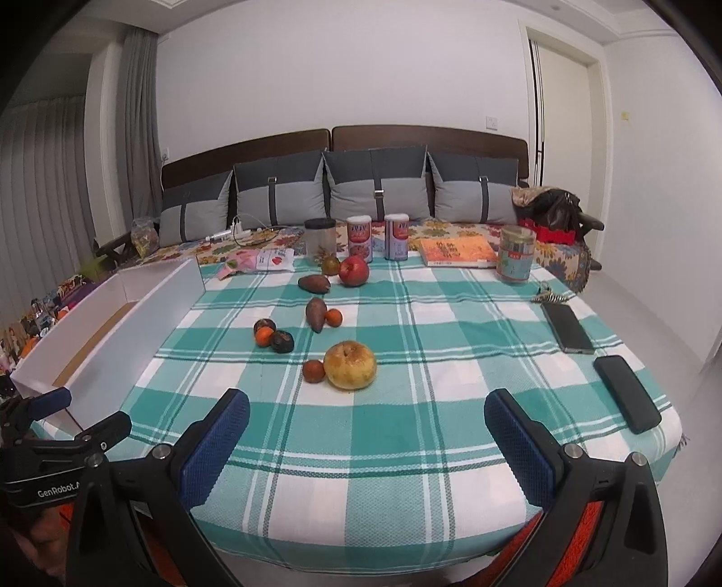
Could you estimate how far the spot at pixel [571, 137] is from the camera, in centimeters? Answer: About 149.6 centimeters
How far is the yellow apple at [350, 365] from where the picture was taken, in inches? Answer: About 13.0 inches
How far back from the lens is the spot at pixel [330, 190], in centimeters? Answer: About 145.5 centimeters
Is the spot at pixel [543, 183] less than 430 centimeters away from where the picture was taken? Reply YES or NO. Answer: YES
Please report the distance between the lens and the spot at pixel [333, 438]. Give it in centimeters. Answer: About 28.6 centimeters
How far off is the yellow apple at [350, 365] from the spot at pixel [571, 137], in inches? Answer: About 102.0 inches
